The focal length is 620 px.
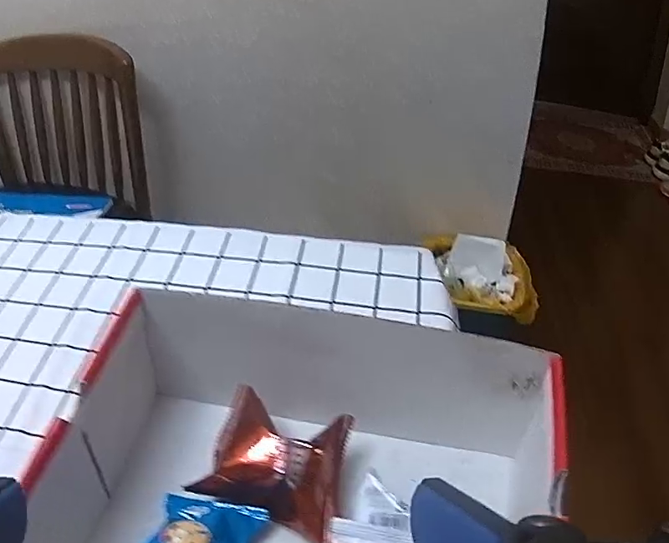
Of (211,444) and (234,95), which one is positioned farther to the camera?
(234,95)

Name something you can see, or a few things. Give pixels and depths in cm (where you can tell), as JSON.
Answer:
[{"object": "red-and-white cardboard box", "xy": [118, 432], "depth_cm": 38.6}, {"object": "brown packet", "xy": [277, 465], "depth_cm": 35.5}, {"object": "yellow bag", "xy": [486, 281], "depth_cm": 128.5}, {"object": "blue box", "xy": [34, 204]}, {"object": "wooden chair", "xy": [59, 123], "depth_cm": 124.7}]

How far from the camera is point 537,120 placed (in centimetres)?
266.7

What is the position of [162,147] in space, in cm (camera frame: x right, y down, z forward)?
(-37.1, -28.0, 132.2)

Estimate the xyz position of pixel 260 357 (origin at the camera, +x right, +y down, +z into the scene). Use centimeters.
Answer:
(-5.0, 5.8, 41.4)

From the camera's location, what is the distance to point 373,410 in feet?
1.397

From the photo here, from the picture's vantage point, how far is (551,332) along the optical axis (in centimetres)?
165.0

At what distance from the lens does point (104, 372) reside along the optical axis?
35.2 centimetres

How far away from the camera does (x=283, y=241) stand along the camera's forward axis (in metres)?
0.620

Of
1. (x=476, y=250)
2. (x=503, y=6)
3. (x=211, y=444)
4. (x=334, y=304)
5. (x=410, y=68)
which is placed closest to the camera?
(x=211, y=444)

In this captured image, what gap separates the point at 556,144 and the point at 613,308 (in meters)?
0.998

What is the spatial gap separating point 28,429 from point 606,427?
1.355 m

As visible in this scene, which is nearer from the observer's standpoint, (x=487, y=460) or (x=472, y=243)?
(x=487, y=460)

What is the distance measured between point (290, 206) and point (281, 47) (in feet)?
1.236

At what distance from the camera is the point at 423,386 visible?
15.87 inches

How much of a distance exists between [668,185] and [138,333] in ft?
8.165

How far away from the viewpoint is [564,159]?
2426 millimetres

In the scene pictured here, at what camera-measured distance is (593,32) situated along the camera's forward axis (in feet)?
8.408
